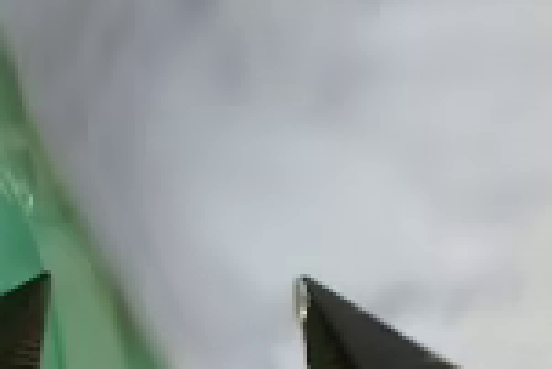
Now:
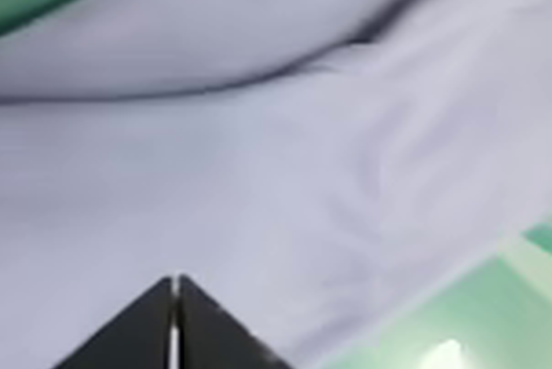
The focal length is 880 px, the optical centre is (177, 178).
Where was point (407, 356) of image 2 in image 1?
out of view
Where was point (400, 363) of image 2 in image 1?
out of view
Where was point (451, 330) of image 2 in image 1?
out of view
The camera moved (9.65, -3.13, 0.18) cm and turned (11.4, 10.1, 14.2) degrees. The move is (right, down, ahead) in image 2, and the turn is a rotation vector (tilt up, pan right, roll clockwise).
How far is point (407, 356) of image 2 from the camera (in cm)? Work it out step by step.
Match in image 1: out of view, so can't triangulate
Depth by eye ≈ 40.6 cm
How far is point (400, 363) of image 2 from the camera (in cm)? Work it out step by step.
Match in image 1: out of view, so can't triangulate
Depth by eye ≈ 40.4 cm
